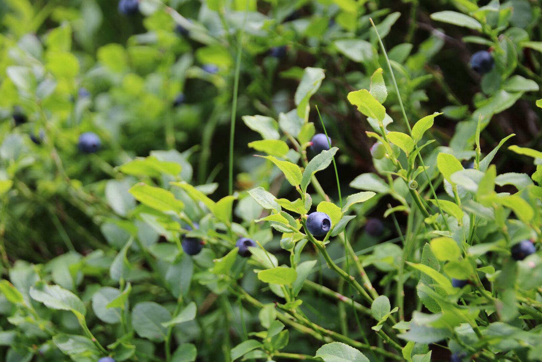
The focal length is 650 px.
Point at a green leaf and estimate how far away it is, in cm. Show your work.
Location: (150, 167)
Edge pixels: (119, 166), (181, 168)
Apparent size = √((181 − 119)² + (168 − 166)²) = 62 px
Physical size ≈ 2.0 cm
Depth = focal length × physical size ÷ apparent size = 650 × 2.0 ÷ 62 = 21.0 cm
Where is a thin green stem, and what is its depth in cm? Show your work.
Location: (234, 103)
Edge pixels: (229, 192), (245, 10)
Apparent size = √((245 − 229)² + (192 − 10)²) = 183 px
Physical size ≈ 6.1 cm
Depth = focal length × physical size ÷ apparent size = 650 × 6.1 ÷ 183 = 21.7 cm
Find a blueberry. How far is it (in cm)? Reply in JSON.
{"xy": [192, 243], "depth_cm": 20.1}
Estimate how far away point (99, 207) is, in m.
0.267
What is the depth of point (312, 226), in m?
0.166
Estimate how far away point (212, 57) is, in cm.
27.0
